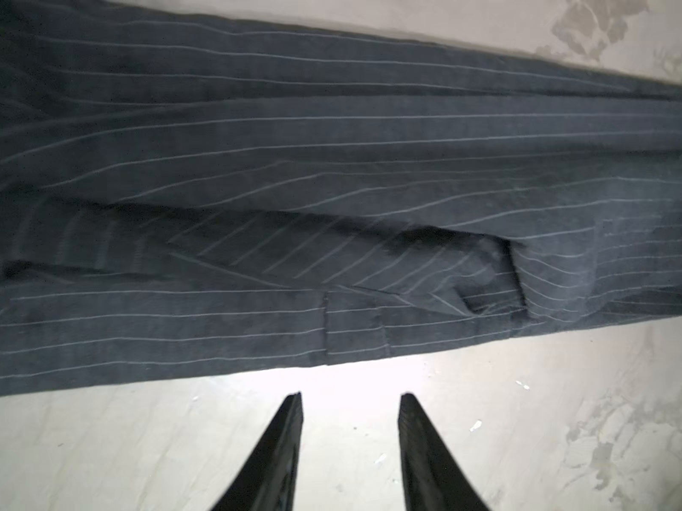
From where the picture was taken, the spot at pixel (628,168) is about 17.6 cm away.
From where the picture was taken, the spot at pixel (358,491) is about 21.3 cm away.
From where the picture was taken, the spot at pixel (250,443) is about 19.1 cm away.
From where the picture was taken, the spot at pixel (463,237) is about 16.5 cm away.
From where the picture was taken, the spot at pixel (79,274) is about 15.2 cm away.
